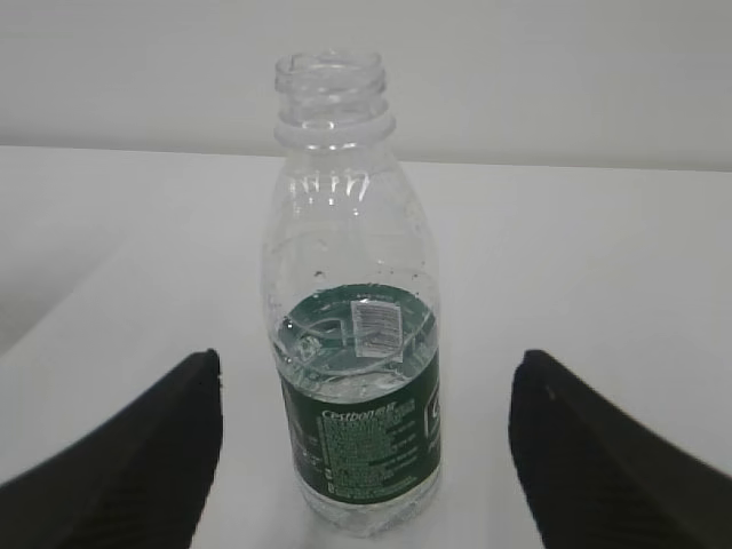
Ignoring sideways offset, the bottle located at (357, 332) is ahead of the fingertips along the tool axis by 5 centimeters.
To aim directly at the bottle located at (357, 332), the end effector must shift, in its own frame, down.
